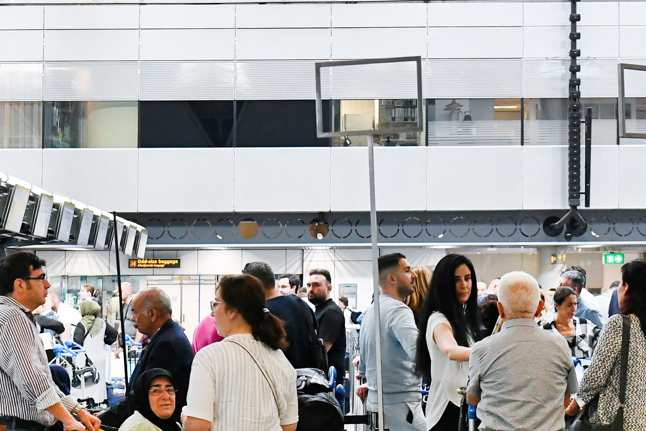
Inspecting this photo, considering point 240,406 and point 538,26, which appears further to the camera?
point 538,26

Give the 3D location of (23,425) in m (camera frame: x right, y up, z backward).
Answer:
(-1.38, -0.97, -5.82)

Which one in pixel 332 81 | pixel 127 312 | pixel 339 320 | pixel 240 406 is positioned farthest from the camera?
pixel 332 81

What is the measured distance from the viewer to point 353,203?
2316 centimetres

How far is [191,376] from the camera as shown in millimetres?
5011

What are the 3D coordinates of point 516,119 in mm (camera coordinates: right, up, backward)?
(3543, 1756, -23242)

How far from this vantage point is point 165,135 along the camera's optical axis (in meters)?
23.3

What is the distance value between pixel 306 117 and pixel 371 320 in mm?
16011

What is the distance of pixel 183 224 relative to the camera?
23.3m

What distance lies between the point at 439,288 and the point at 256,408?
6.74ft

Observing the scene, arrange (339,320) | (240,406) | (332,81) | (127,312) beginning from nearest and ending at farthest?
(240,406) < (339,320) < (127,312) < (332,81)

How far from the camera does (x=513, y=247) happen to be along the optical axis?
2330cm

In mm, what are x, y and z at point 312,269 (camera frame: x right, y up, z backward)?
(-183, -929, -21852)

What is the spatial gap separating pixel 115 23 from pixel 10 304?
18276mm

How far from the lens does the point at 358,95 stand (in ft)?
46.6

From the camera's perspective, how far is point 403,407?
23.9ft

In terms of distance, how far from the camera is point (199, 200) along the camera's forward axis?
2308cm

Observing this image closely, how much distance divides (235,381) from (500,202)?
18464 mm

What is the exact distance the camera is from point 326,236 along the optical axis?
23.2 meters

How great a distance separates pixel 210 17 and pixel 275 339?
18988 mm

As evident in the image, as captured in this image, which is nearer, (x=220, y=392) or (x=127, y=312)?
(x=220, y=392)

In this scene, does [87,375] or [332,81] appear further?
[332,81]

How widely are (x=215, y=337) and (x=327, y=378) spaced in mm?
985
